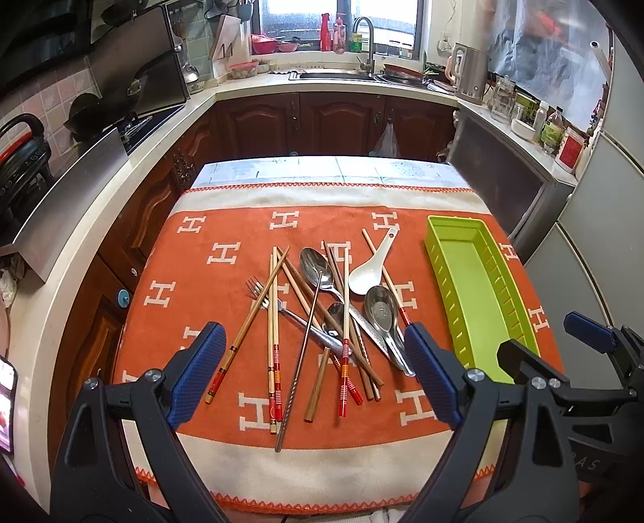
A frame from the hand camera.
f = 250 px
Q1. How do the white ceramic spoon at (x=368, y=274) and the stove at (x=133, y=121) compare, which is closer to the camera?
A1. the white ceramic spoon

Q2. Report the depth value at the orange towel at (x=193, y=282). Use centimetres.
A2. 33.3cm

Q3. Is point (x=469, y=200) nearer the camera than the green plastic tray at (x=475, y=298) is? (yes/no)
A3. no

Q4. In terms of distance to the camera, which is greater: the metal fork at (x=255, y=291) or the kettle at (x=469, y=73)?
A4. the kettle

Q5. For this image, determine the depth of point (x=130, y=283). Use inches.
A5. 16.0in

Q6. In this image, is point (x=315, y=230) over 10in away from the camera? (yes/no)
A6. yes

